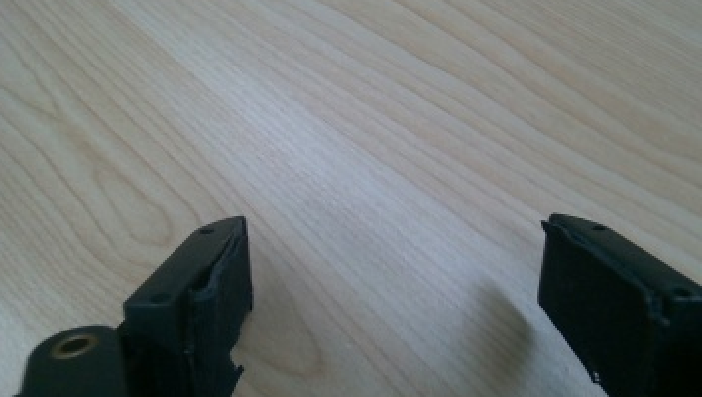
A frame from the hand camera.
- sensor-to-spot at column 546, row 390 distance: 100 millimeters
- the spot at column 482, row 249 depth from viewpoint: 117 millimeters
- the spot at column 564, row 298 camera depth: 83 millimeters
